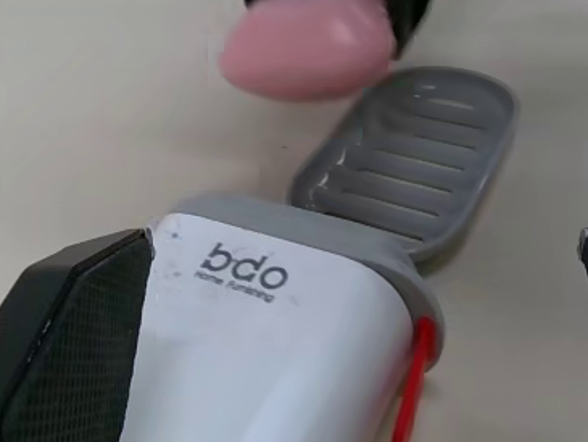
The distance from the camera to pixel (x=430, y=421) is 14 centimeters.
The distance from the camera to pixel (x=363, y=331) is 12 centimeters.
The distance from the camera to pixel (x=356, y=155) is 20 centimeters.
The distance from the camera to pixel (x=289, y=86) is 17 centimeters.
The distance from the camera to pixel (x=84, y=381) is 8 centimeters.
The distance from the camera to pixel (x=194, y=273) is 13 centimeters.
